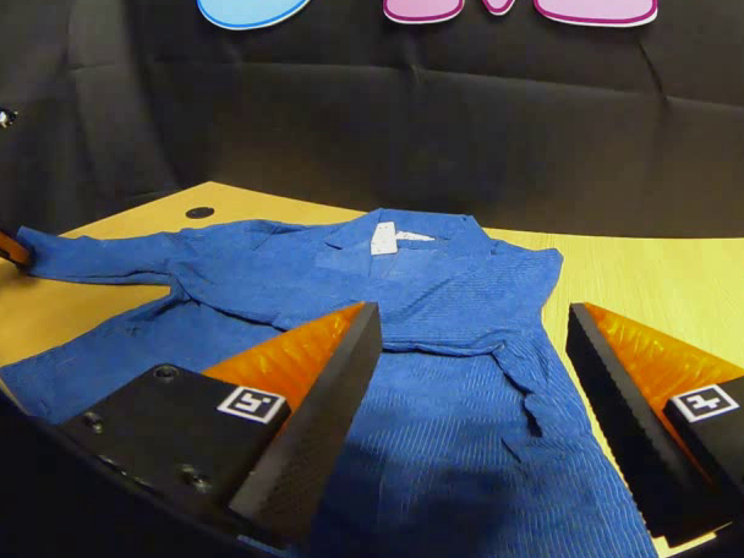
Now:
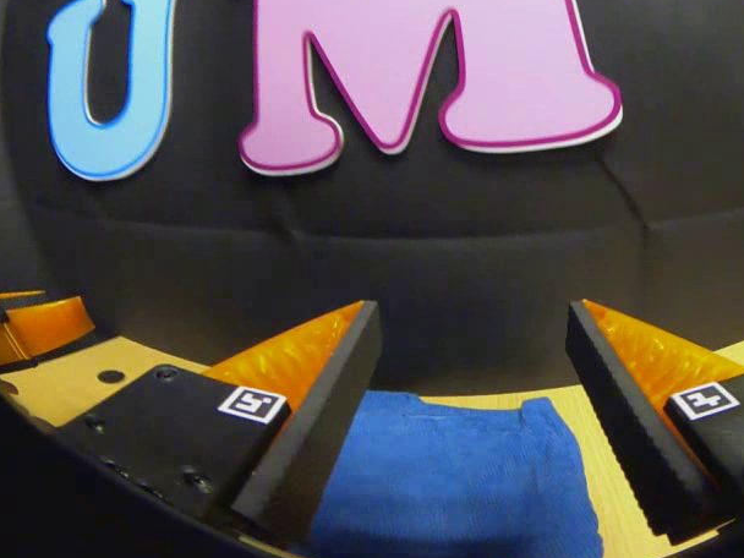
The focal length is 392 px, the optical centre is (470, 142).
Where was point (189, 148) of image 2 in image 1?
[334, 5]
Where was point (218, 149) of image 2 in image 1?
[361, 7]
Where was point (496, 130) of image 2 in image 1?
[570, 9]
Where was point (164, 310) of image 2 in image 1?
[274, 139]
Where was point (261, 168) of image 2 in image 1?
[398, 18]
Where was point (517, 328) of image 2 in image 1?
[559, 160]
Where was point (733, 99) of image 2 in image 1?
[742, 23]
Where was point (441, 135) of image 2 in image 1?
[533, 7]
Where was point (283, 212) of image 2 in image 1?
[408, 52]
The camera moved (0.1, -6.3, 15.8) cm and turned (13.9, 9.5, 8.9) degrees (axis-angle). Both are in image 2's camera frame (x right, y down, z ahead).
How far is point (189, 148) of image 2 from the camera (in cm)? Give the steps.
In image 1: (334, 5)
Lens distortion: too large to triangulate
Estimated depth: about 32.6 cm
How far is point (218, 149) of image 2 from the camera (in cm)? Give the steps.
In image 1: (361, 7)
Lens distortion: too large to triangulate
Estimated depth: about 32.5 cm
